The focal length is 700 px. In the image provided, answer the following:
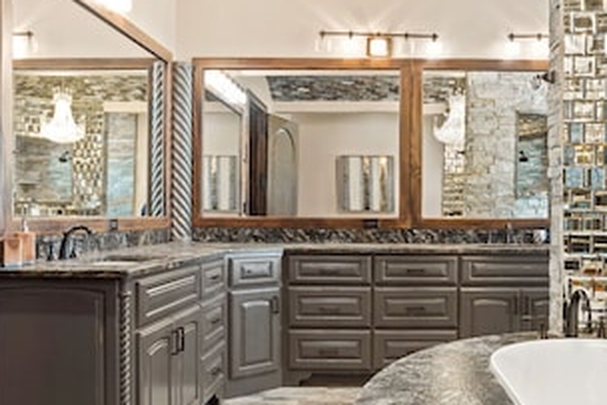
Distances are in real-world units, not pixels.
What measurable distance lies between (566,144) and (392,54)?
2.38m

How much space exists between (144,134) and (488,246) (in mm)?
2294

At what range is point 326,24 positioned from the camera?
512 cm

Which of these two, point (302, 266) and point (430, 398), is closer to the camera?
point (430, 398)

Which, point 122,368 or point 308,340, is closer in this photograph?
point 122,368

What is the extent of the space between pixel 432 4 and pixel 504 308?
2.23 metres

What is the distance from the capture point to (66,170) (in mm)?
3638

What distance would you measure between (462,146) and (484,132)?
19 cm

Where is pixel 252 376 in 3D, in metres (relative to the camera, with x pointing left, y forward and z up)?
(0.30, 4.42, -1.07)

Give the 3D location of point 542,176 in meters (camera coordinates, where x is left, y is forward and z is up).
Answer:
(-1.71, 4.85, 0.19)

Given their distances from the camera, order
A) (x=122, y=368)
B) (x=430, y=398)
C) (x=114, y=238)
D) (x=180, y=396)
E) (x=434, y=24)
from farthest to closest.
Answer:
(x=434, y=24)
(x=114, y=238)
(x=180, y=396)
(x=122, y=368)
(x=430, y=398)

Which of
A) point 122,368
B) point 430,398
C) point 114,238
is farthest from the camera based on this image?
point 114,238

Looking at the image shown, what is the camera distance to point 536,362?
1.84 m

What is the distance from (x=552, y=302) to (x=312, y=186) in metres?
2.28

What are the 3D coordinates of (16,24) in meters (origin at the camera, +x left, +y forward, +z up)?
(1.21, 3.25, 0.76)

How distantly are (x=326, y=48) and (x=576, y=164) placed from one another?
2626 millimetres

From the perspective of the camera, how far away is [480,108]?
498cm

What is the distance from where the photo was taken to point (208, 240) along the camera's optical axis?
16.9ft

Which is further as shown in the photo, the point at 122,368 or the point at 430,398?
the point at 122,368

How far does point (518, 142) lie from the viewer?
4.92 m

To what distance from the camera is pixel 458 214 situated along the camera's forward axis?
4.96 meters

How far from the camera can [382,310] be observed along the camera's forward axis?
4512mm

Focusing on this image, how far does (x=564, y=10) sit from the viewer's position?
2.82 m
